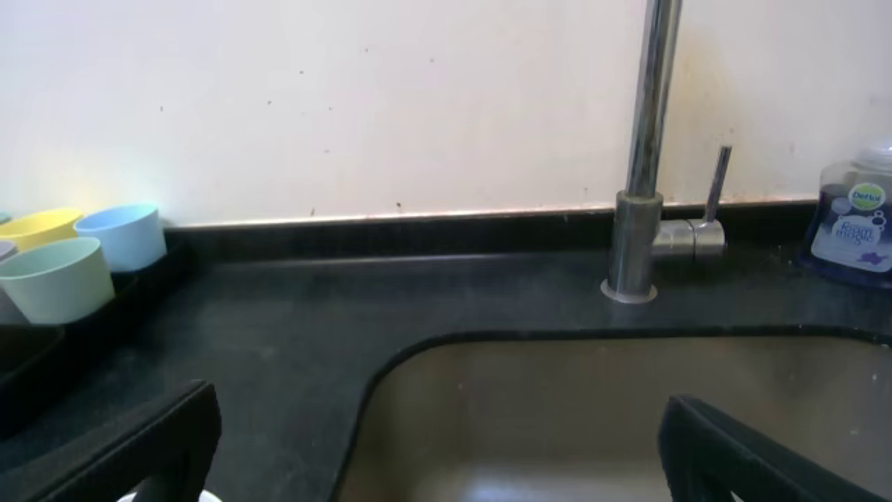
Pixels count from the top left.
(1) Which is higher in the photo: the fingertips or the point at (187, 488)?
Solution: The fingertips
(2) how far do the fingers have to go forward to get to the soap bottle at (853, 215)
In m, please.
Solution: 0.284 m
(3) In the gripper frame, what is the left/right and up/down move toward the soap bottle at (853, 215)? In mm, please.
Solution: Right by 339 mm, down by 77 mm
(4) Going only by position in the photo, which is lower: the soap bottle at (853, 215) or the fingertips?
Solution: The fingertips
